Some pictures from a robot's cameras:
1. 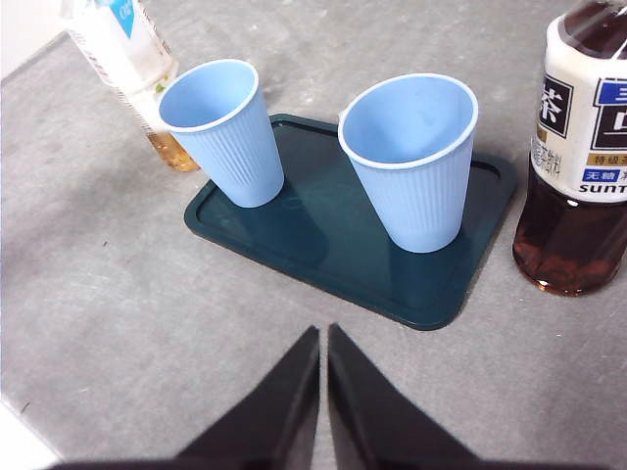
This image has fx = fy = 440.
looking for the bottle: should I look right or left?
Left.
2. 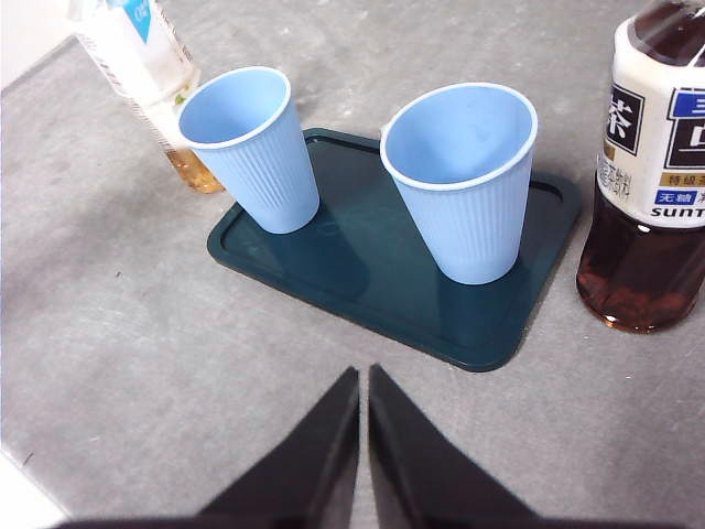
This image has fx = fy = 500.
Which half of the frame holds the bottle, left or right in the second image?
Left.
